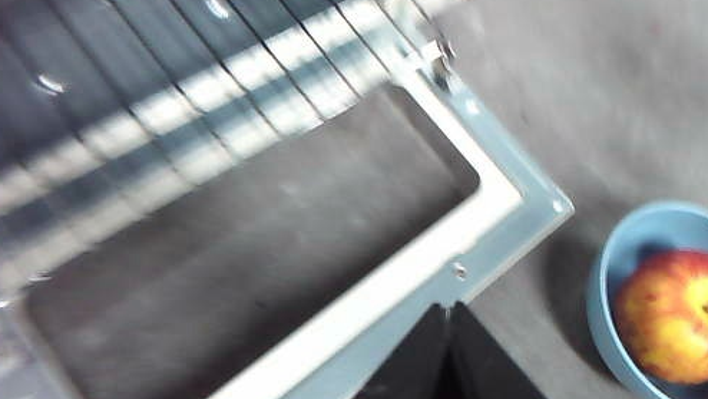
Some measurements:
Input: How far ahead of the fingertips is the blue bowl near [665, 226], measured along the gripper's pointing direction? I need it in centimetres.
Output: Approximately 26.4 centimetres
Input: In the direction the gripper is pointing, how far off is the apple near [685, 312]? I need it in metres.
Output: Approximately 0.205 metres
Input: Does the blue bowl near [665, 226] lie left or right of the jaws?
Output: Right
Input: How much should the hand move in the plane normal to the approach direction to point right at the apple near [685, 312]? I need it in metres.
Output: 0.129 metres to the right, 0.133 metres down
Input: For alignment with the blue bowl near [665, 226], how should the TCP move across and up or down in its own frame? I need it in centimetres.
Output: 13.4 centimetres to the right, 10.9 centimetres down
